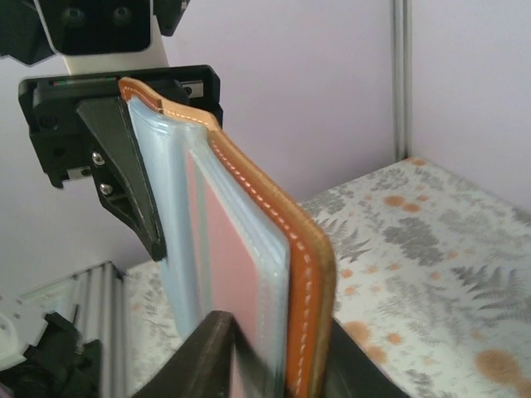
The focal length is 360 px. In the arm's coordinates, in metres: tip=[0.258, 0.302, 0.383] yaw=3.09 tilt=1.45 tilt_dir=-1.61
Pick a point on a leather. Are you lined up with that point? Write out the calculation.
Leather: at (312, 273)
Spot straight below the gripper: (273, 328)
Offset right in the picture: about 0.014 m
Offset up in the picture: about -0.017 m (as if seen from straight overhead; perspective puts the point's pixel above the landing spot)
Picture right, in the arm's axes = (cos(yaw), sin(yaw)) = (cos(3.09), sin(3.09)) = (-0.999, 0.052)
Picture up, in the arm's axes = (-sin(yaw), cos(yaw)) = (-0.052, -0.999)
Move = offset right * picture right + offset up * picture up = 0.014 * (-0.999, 0.052) + (-0.017) * (-0.052, -0.999) = (-0.013, 0.018) m
New position = tip + move = (0.258, 0.302) + (-0.013, 0.018) = (0.245, 0.320) m
Distance to move = sqrt((-0.013)^2 + 0.018^2) = 0.022 m
Lined up (within 0.02 m)? 0.022 >= 0.02, so no
